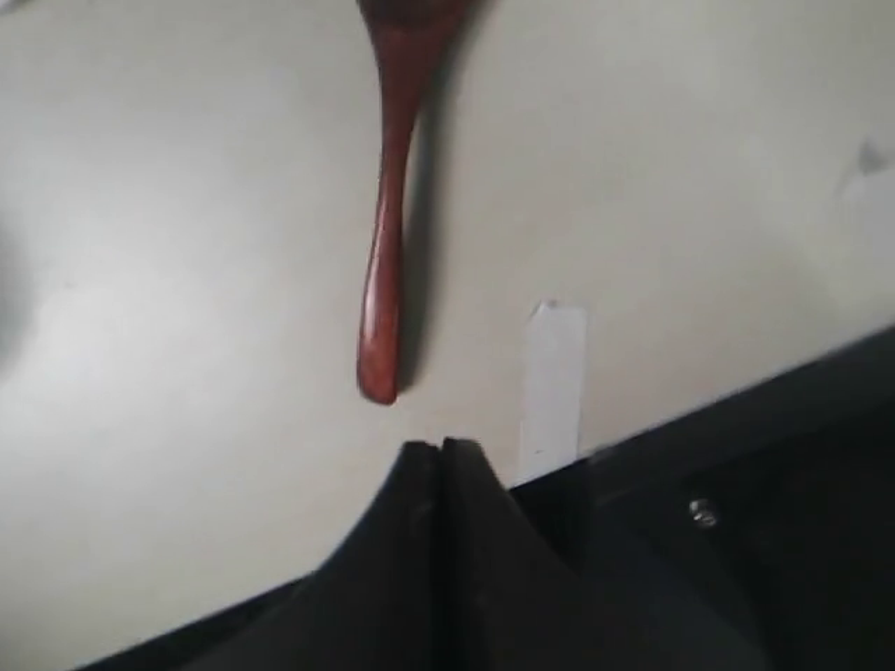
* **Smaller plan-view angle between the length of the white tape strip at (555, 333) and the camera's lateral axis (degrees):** 90 deg
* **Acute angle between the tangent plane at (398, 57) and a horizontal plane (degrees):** 3 deg
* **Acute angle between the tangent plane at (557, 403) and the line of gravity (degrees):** 89 deg
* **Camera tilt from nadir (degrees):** 28 deg
